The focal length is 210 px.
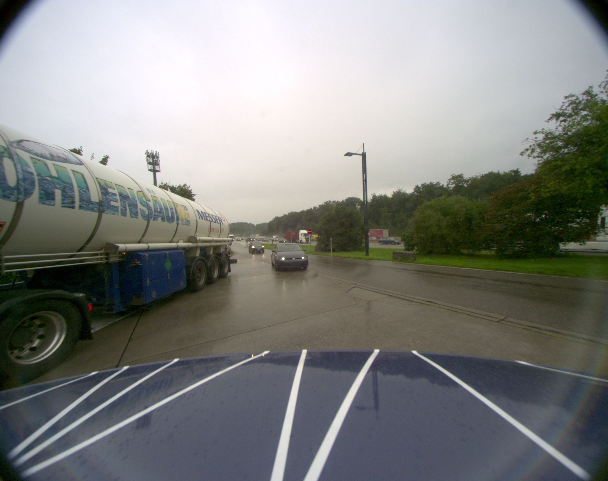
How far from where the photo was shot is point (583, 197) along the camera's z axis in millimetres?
8145

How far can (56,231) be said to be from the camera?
3082 mm

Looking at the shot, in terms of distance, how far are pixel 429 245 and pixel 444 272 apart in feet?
18.9

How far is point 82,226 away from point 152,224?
1646 millimetres

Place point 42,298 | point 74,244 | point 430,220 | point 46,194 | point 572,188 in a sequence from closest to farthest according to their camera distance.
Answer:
1. point 46,194
2. point 74,244
3. point 42,298
4. point 572,188
5. point 430,220

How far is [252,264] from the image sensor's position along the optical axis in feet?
50.6

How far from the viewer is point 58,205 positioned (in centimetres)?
305

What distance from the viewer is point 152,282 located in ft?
15.9

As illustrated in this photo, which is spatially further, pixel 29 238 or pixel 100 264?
pixel 100 264

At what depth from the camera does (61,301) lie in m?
3.54

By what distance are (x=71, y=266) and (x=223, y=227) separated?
6.57 meters

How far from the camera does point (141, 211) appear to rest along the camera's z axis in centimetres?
473

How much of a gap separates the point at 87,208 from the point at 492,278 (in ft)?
37.1

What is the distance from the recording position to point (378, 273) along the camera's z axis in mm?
9875

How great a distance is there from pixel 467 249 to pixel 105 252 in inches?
683

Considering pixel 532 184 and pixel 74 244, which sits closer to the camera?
pixel 74 244

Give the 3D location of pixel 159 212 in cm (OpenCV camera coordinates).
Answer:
(-366, -77, 538)

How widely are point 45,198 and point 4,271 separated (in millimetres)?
1014

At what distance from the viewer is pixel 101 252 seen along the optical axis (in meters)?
3.94

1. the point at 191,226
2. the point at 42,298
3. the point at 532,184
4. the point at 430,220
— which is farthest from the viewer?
the point at 430,220

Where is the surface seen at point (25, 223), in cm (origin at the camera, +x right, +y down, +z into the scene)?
(-355, -25, 271)

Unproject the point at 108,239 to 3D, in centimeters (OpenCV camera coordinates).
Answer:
(-366, -6, 396)

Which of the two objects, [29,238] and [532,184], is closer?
[29,238]
